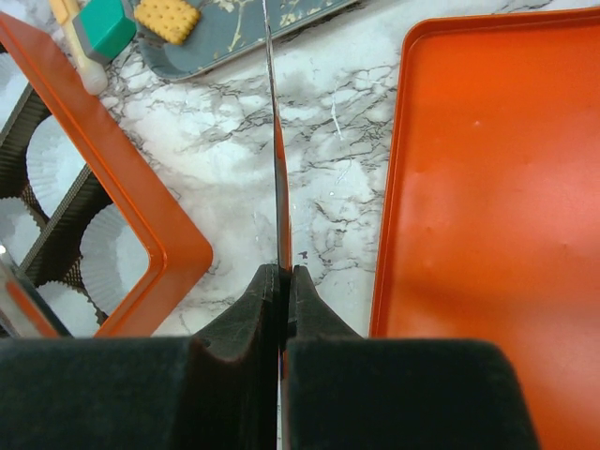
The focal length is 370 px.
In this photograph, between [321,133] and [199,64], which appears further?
[199,64]

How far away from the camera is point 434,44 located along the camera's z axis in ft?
0.717

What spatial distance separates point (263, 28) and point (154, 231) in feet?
0.535

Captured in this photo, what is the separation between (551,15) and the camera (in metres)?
0.191

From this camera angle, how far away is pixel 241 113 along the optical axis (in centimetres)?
27.5

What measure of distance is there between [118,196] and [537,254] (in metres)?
0.259

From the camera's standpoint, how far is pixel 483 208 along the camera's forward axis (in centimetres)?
20.7

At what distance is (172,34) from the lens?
0.280 m

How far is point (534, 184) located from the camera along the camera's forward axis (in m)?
0.197

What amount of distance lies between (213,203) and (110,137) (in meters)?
0.105

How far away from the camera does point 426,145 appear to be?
0.721ft

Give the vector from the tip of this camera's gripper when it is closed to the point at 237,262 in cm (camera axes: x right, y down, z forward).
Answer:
(-4.3, 0.6, 12.6)

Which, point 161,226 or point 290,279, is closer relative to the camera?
point 290,279

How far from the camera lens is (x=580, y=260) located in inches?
7.40

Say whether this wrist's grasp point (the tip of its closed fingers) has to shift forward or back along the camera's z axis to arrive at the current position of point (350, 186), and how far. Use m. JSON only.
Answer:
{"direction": "forward", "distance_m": 0.092}

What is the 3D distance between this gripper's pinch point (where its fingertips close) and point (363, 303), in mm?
102

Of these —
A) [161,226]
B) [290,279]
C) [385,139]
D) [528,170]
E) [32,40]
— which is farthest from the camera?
[32,40]

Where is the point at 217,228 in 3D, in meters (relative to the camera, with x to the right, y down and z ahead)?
(-0.066, 0.000, 0.283)

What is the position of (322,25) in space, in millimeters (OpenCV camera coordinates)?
(13, -139, 250)

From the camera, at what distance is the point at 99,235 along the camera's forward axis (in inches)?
11.89

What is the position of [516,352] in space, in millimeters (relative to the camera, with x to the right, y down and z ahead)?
(117, 68, 199)

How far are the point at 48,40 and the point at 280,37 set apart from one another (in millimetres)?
254

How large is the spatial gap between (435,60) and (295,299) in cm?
18.3

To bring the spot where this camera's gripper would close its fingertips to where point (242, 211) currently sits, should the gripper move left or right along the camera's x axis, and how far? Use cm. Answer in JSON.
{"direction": "left", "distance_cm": 3.9}

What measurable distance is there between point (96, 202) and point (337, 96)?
209 millimetres

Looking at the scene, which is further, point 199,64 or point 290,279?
point 199,64

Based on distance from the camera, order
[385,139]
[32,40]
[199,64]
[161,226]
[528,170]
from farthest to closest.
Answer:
[32,40], [199,64], [161,226], [385,139], [528,170]
